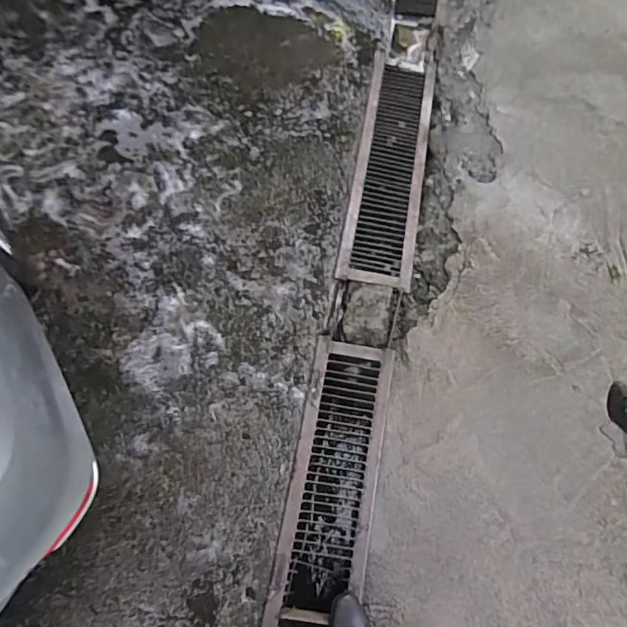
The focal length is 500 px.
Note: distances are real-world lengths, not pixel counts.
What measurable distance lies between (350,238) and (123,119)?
0.957 metres

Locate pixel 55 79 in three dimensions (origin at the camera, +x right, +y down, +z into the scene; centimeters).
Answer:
(-93.3, -84.7, 205.6)

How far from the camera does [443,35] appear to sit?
2152 millimetres

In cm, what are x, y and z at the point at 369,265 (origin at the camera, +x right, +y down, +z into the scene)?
(19.4, -15.4, 166.7)

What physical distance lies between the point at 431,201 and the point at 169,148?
94.8cm

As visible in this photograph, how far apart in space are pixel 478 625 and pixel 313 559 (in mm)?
537

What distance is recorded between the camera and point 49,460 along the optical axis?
0.881m

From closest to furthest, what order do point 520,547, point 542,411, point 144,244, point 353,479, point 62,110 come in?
point 520,547, point 542,411, point 353,479, point 144,244, point 62,110

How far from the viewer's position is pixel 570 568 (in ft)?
3.828

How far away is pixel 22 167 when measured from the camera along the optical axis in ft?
6.155

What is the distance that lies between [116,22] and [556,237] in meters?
1.901

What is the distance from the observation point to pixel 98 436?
142.7cm

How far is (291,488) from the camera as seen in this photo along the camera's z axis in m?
1.324

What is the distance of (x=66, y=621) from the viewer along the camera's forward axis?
1.210 m

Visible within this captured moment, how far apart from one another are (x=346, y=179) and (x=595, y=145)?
3.122 feet

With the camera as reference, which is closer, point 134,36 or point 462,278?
point 462,278

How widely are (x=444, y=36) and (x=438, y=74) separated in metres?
0.214

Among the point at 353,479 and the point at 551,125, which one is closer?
the point at 353,479

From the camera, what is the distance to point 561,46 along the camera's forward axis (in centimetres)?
206.5

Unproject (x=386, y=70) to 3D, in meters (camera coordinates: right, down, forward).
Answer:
(0.306, -0.959, 2.070)

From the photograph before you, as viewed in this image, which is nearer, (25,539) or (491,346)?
(25,539)

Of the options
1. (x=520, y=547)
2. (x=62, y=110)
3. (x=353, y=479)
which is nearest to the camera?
(x=520, y=547)

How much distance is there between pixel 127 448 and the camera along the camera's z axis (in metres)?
1.404
